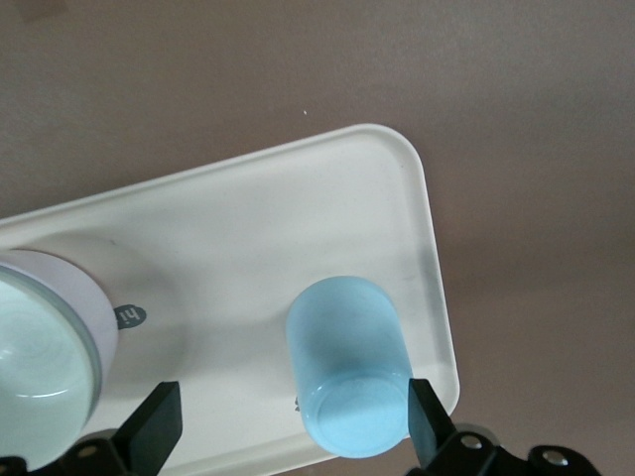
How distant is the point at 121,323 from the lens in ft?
0.807

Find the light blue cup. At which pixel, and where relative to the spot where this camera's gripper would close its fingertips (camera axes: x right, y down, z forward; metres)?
[350,364], offset (0.024, -0.007, 0.009)

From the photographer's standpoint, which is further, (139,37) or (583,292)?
(583,292)

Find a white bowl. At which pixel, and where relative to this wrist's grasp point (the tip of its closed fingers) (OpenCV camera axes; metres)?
(49,356), offset (-0.154, 0.007, 0.066)

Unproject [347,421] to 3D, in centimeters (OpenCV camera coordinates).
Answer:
(1.2, 8.2, 17.4)

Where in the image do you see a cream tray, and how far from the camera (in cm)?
[423,197], 23.6 cm

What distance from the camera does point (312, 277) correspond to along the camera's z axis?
0.810 feet

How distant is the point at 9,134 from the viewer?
0.210 m

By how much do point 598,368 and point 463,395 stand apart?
0.105m

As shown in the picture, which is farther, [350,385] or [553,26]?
[553,26]

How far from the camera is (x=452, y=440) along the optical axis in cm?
10.6

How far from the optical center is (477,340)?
27.1 cm

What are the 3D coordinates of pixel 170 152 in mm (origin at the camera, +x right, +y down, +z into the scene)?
(-86, -52, 219)

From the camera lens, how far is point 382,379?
0.169 m

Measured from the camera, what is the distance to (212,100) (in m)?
0.213

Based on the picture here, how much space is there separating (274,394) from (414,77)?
0.736 ft

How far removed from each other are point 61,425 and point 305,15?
0.266 m

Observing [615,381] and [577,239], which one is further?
[615,381]

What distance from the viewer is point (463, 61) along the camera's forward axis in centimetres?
21.7

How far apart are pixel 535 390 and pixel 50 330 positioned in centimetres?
33.3
